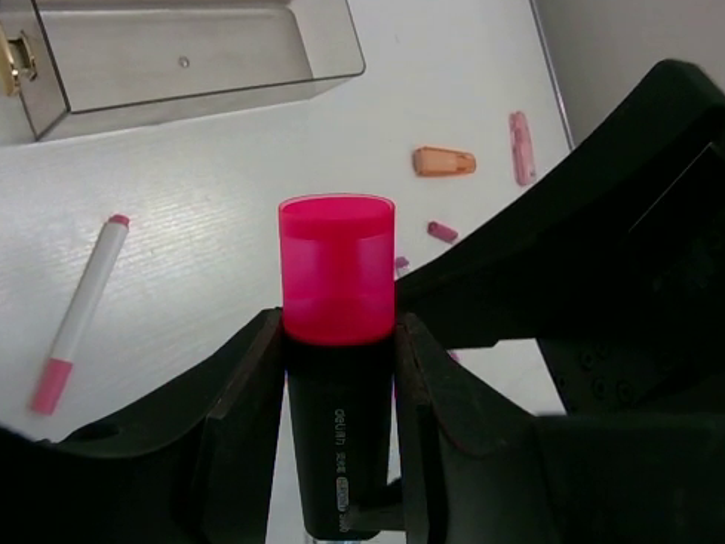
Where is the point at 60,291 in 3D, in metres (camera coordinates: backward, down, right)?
(-0.336, 0.011, -0.176)

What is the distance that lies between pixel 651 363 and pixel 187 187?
1.045 feet

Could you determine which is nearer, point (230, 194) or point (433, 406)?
point (433, 406)

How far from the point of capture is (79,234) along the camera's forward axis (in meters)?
0.345

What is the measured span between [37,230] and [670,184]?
0.322m

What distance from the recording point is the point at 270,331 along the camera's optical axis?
0.408 ft

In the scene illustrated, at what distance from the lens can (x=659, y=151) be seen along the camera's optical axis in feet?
0.455

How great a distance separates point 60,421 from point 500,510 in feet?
1.129

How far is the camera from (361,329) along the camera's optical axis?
0.133m

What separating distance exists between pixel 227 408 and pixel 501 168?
60.6cm

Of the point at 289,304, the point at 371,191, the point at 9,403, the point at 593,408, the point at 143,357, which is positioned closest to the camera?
the point at 289,304

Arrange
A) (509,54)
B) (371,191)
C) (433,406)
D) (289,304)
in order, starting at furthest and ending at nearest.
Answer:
(509,54) > (371,191) > (289,304) > (433,406)

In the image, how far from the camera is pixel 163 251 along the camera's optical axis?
37.9 centimetres

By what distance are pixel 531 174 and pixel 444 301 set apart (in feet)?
1.819

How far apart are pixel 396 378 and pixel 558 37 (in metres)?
0.822

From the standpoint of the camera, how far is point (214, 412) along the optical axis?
0.082 m

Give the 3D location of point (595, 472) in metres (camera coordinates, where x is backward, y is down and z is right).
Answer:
(-0.032, 0.011, 0.013)

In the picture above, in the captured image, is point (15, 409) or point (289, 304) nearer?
point (289, 304)

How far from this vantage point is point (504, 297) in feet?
0.565

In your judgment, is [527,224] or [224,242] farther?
[224,242]

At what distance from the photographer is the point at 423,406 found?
0.084 metres

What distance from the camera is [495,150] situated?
64.2cm

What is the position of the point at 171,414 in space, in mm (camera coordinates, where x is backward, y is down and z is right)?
(-81, 20, -27)
